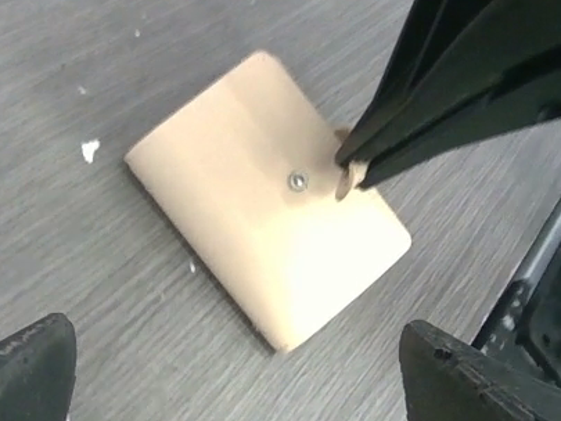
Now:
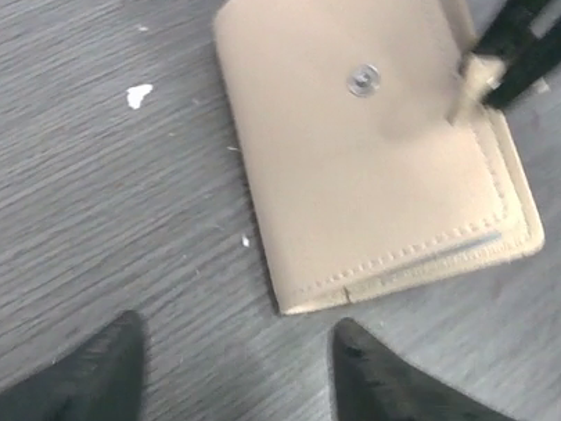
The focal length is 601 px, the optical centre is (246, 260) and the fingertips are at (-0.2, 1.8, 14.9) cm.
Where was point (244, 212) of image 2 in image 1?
[184, 248]
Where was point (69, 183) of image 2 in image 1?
[49, 229]
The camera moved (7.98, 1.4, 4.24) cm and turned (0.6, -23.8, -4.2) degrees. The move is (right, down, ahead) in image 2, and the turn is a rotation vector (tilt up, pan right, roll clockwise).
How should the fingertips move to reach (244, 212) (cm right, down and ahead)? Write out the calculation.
In image 1: (184, 248)
Lens distortion: small
With the camera's turn undone = (184, 248) rotated by (-0.6, 23.8, 4.2) degrees = (441, 259)
Parallax in x = 441 - 244 = 197 px
Pixels from centre = 441 - 246 = 195 px
Depth = (focal length * move right - pixels from centre * move ahead) / parallax = (601 * 7.98 - 195 * 4.24) / 197 = (4795.98 - 826.8) / 197 = 3969.18 / 197 = 20.1 cm
Right of the camera = (x - centre x) * depth / focal length = (244 - 246) * 20.1 / 601 = -0.1 cm
Down from the camera = (y - centre y) * depth / focal length = (212 - 260) * 20.1 / 601 = -1.6 cm
From the fingertips = (right, down, depth) - fingertips = (-0.1, -1.6, 20.1) - (-0.2, 1.8, 14.9) = (0.1, -3.4, 5.2) cm
Would the fingertips close on that exact spot? no
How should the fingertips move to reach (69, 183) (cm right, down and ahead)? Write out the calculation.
In image 1: (49, 229)
Lens distortion: small
With the camera's turn undone = (49, 229) rotated by (-0.6, 23.8, 4.2) degrees = (308, 232)
Parallax in x = 308 - 69 = 239 px
Pixels from centre = 308 - 246 = 62 px
Depth = (focal length * move right - pixels from centre * move ahead) / parallax = (601 * 7.98 - 62 * 4.24) / 239 = (4795.98 - 262.88) / 239 = 4533.1 / 239 = 19.0 cm
Right of the camera = (x - centre x) * depth / focal length = (69 - 246) * 19.0 / 601 = -5.6 cm
Down from the camera = (y - centre y) * depth / focal length = (183 - 260) * 19.0 / 601 = -2.4 cm
From the fingertips = (right, down, depth) - fingertips = (-5.6, -2.4, 19.0) - (-0.2, 1.8, 14.9) = (-5.4, -4.2, 4.1) cm
Would the fingertips close on that exact spot? no
